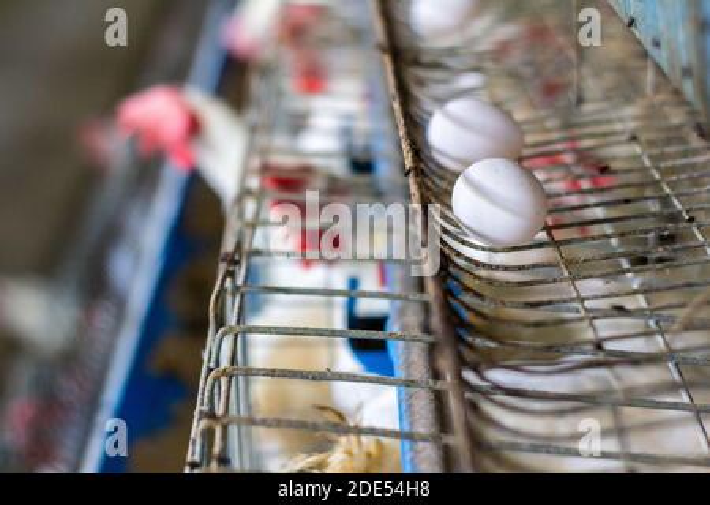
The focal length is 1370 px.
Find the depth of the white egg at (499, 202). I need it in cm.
73.5 centimeters
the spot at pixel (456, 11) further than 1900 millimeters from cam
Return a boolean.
False
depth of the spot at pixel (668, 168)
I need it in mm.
815 millimeters
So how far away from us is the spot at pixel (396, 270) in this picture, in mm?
827 millimeters
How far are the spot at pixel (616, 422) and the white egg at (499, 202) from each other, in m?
0.132 meters
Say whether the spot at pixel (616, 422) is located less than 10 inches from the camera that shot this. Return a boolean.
False
